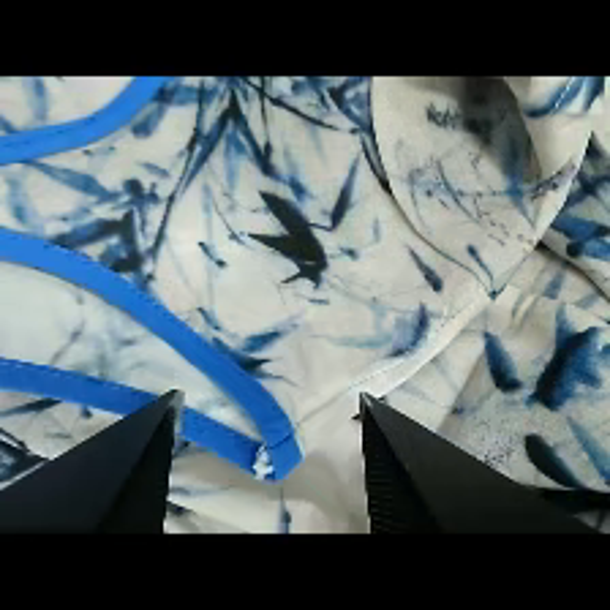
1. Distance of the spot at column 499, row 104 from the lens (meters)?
Roughly 0.204 meters.
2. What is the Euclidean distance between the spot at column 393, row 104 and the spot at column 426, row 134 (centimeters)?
Around 1.5 centimeters, point to point.
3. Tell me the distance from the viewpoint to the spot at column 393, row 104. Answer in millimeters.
Its depth is about 208 millimeters.
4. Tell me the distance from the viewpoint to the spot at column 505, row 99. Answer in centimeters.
About 20.4 centimeters.
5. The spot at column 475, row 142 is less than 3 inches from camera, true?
no
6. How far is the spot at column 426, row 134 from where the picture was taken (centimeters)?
Maybe 20.9 centimeters.
